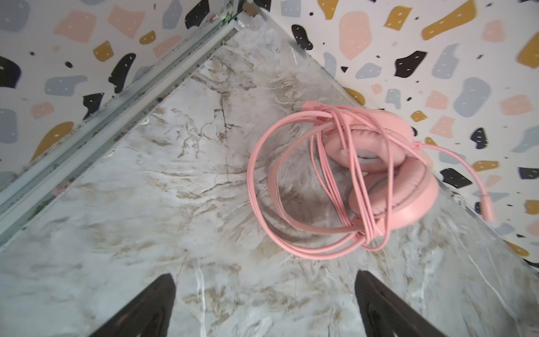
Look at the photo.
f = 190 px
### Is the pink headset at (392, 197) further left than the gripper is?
no

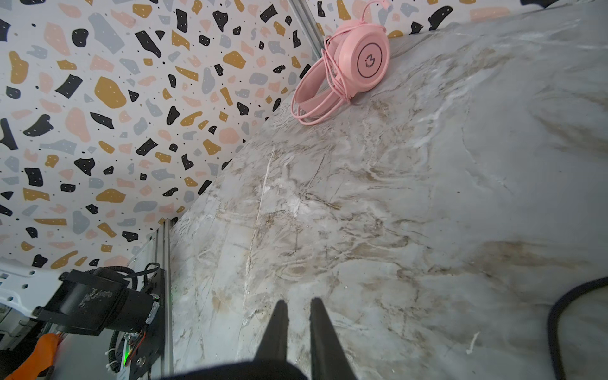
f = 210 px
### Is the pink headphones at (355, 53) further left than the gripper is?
no

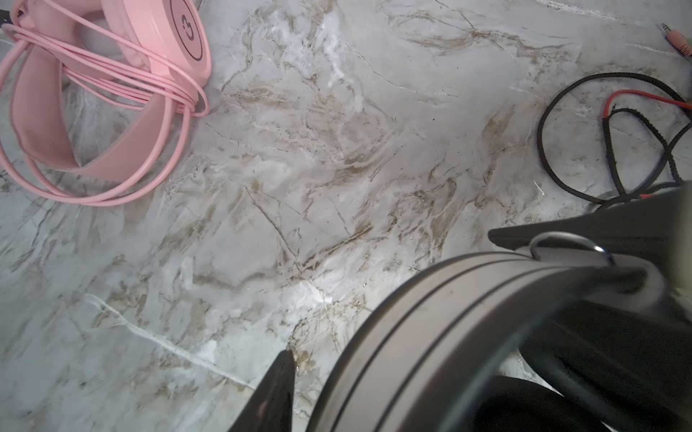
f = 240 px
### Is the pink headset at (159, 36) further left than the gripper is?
yes

